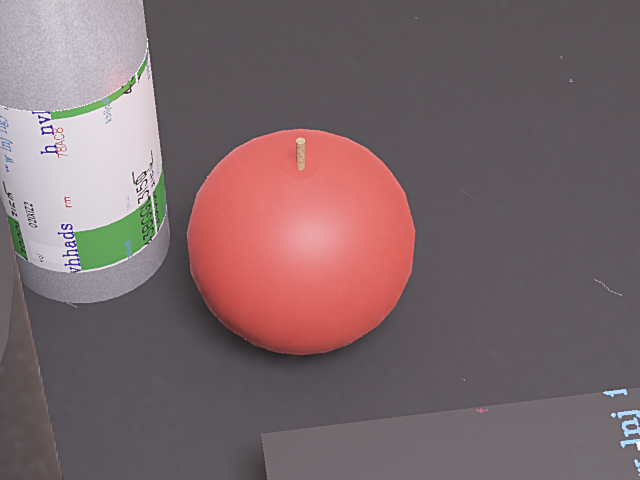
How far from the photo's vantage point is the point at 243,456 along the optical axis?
0.374m

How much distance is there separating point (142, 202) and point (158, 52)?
0.379 feet

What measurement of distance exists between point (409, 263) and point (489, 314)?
0.045 m

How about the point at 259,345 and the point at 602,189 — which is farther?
the point at 602,189

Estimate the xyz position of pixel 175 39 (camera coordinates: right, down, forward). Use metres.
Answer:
(-0.055, -0.076, 0.497)

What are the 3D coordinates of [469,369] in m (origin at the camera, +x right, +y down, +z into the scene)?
(0.045, 0.039, 0.395)

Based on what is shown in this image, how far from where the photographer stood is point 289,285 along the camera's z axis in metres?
0.356

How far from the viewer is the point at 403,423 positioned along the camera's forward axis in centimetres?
34.9

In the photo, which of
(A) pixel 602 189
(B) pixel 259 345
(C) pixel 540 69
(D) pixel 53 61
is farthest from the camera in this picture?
(C) pixel 540 69

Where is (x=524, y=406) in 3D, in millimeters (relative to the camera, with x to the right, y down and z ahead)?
(55, 45, 353)

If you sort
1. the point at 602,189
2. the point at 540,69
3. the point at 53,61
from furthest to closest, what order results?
the point at 540,69 > the point at 602,189 > the point at 53,61

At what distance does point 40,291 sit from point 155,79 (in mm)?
107

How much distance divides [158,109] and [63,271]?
94 millimetres

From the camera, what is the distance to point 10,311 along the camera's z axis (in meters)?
0.262

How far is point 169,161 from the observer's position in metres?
0.453

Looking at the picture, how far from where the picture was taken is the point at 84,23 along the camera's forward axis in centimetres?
33.9

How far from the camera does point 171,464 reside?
0.372 meters

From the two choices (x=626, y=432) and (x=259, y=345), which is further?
(x=259, y=345)

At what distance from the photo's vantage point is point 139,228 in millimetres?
399

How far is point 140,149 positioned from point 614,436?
0.156 m

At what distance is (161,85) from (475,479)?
0.688 feet

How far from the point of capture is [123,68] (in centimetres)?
35.4
